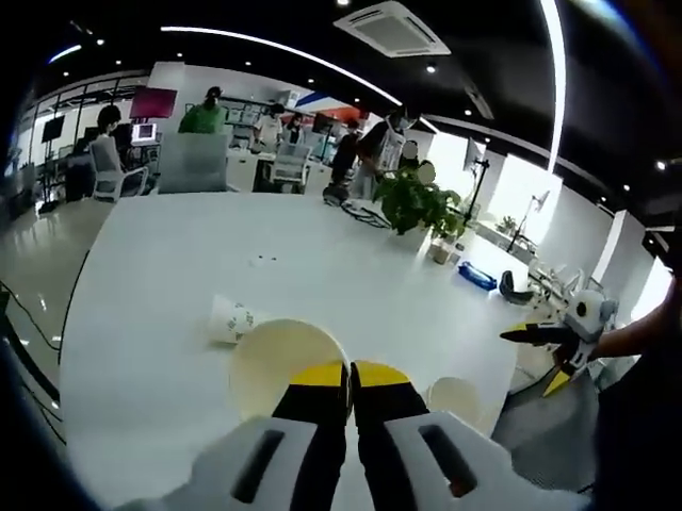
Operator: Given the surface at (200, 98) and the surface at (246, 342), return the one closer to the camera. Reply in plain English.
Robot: Looking at the surface at (200, 98) and the surface at (246, 342), the camera sits closer to the surface at (246, 342).
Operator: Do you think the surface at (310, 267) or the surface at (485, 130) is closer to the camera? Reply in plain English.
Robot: In this photo, of the surface at (310, 267) and the surface at (485, 130), the one closer to the camera is the surface at (310, 267).
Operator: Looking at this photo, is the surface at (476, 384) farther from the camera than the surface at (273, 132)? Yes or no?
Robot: No.
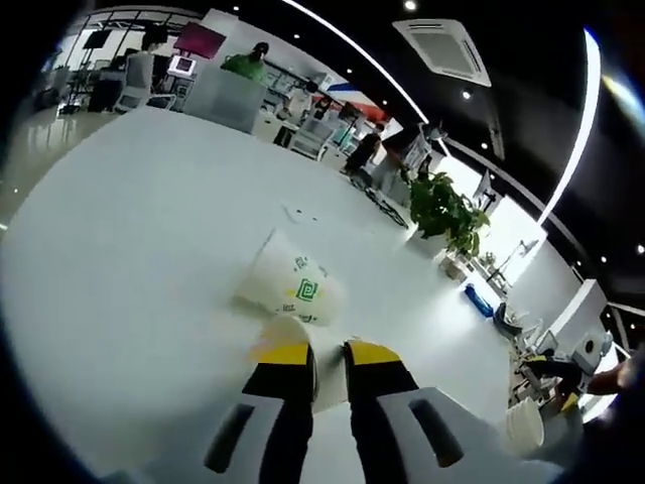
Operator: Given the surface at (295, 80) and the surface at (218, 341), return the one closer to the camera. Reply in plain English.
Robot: Looking at the surface at (295, 80) and the surface at (218, 341), the camera sits closer to the surface at (218, 341).
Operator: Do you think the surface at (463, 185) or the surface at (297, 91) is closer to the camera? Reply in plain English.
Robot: In this photo, of the surface at (463, 185) and the surface at (297, 91), the one closer to the camera is the surface at (297, 91).
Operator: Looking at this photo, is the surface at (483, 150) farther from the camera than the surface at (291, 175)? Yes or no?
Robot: Yes.
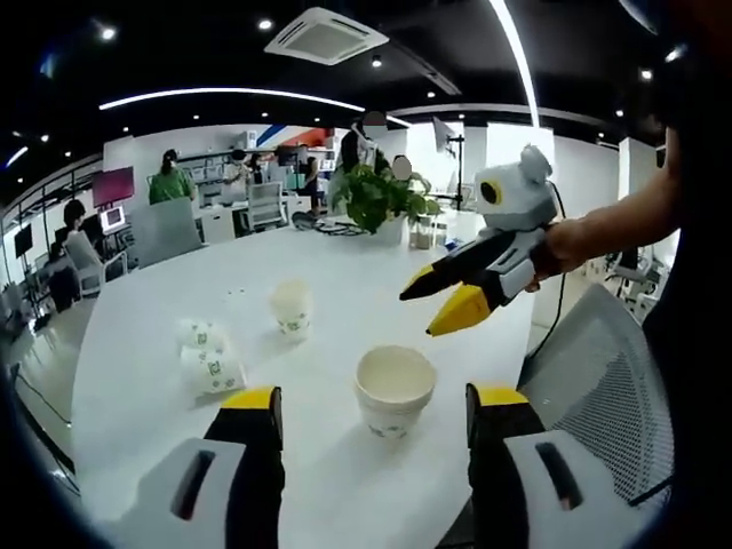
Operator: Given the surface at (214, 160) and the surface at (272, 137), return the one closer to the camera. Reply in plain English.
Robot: Looking at the surface at (214, 160) and the surface at (272, 137), the camera sits closer to the surface at (214, 160).
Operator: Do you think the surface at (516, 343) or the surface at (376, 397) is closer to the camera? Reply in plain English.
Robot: In this photo, of the surface at (516, 343) and the surface at (376, 397), the one closer to the camera is the surface at (376, 397).
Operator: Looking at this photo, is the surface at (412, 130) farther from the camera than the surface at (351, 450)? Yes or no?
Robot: Yes.
